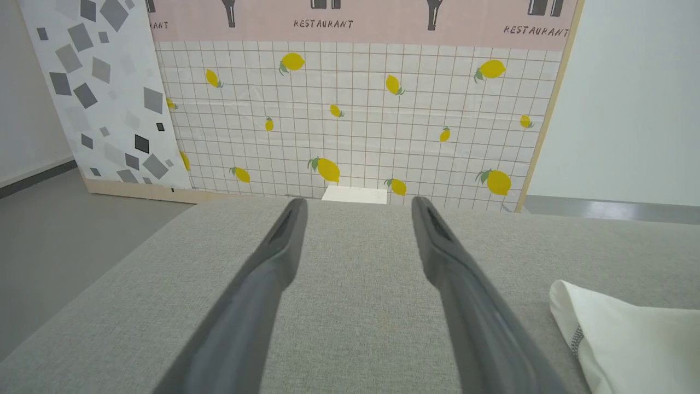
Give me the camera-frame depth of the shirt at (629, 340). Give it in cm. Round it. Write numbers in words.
Twenty-one centimetres.

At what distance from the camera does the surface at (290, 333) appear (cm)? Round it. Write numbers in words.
Twenty-three centimetres.

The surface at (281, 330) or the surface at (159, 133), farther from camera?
The surface at (159, 133).

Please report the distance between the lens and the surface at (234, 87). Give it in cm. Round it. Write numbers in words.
Ninety-one centimetres.

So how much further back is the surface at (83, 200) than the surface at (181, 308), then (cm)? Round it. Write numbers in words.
Ninety-five centimetres.

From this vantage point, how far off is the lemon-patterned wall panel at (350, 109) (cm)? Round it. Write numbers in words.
Eighty-nine centimetres.

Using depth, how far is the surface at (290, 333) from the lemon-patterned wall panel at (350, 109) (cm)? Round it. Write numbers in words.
Seventy-seven centimetres.

